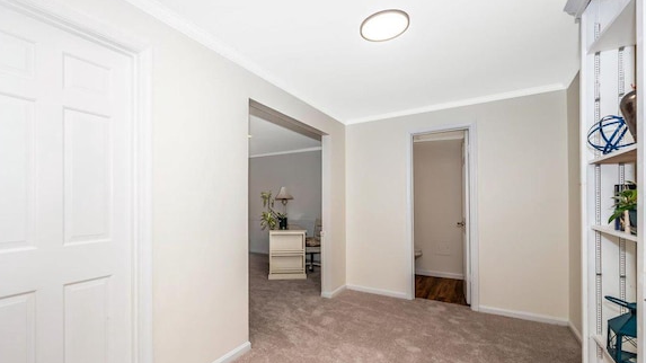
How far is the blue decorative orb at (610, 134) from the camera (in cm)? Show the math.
Edges: (586, 142), (628, 127)
True size ≈ 22.7 cm
Size in pixels = √((628 - 586)² + (142 - 127)²) = 45 px
Focal length ≈ 290 px
Depth = focal length × true size / size in pixels = 290 × 22.7 / 45 = 146.3 cm
